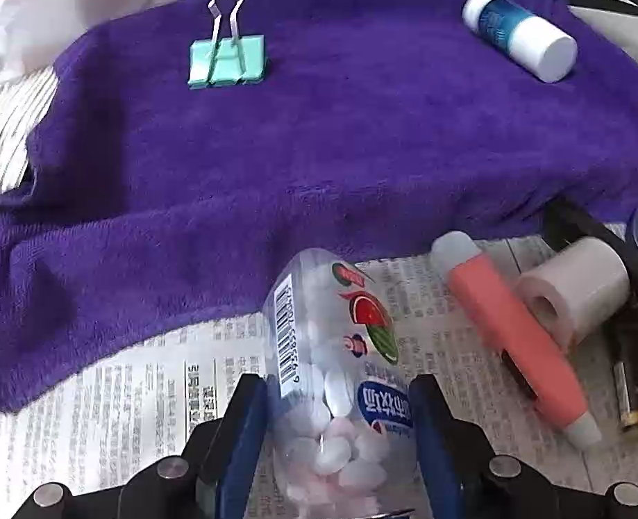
Of the two, pixel (x=432, y=110) and pixel (x=317, y=9), the farther is pixel (x=317, y=9).
Between pixel (x=280, y=265) and pixel (x=190, y=22), the one that comes first in depth is pixel (x=280, y=265).
The camera is separated from pixel (x=400, y=85) by 21.3 cm.
The distance between the lens and pixel (x=300, y=353) is 10.0 cm.
The distance from pixel (x=400, y=85) to pixel (x=190, y=22) is 14.4 cm.
The estimated distance from pixel (x=432, y=110) to pixel (x=36, y=102) is 27.1 cm.
In this image, the depth of pixel (x=36, y=102) is roughly 24.7 cm.
Pixel (x=317, y=9) and pixel (x=300, y=353) sit about 24.3 cm from each other.
